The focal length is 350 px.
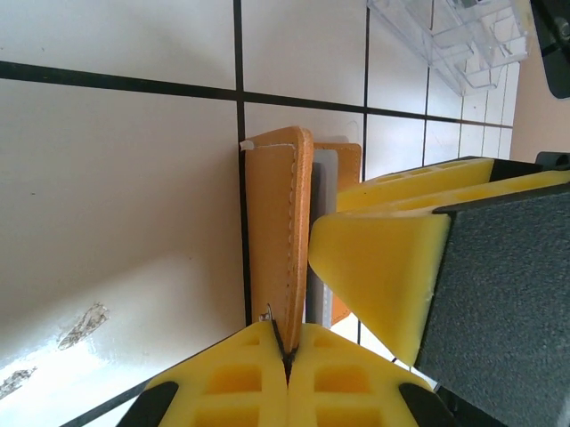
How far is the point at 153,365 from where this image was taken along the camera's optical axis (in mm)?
123

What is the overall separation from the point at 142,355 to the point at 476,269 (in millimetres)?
106

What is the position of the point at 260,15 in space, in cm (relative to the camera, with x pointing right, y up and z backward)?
(-0.9, 8.0, -14.0)

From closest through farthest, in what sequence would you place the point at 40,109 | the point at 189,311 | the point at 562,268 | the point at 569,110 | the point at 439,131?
the point at 562,268, the point at 40,109, the point at 189,311, the point at 439,131, the point at 569,110

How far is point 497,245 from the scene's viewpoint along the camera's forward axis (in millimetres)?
69

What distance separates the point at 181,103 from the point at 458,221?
9.3 centimetres

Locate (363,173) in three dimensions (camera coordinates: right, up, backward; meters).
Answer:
(0.050, 0.026, -0.218)

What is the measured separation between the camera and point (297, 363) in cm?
7.1

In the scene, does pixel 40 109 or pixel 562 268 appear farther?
pixel 40 109

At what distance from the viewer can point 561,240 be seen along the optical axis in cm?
6.7

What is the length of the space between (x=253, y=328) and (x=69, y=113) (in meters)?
0.075

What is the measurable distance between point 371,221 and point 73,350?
9.3cm

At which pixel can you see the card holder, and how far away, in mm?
[278,222], 94 mm

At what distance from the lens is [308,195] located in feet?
0.260

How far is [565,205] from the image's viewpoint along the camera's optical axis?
0.066 m

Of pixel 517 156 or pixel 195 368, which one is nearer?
pixel 195 368

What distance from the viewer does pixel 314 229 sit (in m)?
0.100

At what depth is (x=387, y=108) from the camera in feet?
0.760
